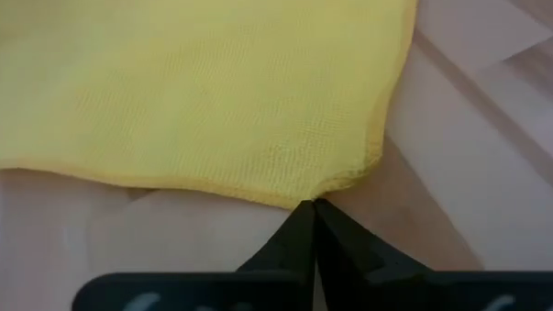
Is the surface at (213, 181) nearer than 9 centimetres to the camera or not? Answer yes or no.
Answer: no
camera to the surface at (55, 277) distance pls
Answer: Its depth is about 11.5 centimetres.
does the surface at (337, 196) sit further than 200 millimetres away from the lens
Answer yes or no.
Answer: no
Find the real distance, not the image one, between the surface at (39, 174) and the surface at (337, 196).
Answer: 14.1 centimetres
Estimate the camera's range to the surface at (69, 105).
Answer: It's 14.1 centimetres away.
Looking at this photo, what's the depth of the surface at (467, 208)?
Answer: Estimated at 9.3 centimetres.
